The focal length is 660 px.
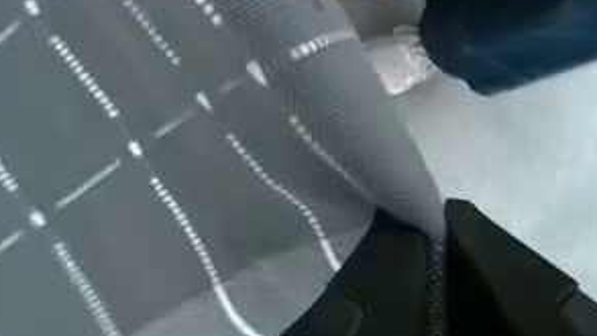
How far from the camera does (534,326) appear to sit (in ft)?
0.210

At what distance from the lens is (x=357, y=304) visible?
70 millimetres

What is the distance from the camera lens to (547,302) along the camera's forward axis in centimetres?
6.9

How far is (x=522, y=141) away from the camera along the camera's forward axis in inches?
46.61

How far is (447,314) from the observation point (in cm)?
9.0

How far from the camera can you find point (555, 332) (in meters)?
0.062

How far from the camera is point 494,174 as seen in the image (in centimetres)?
115.3
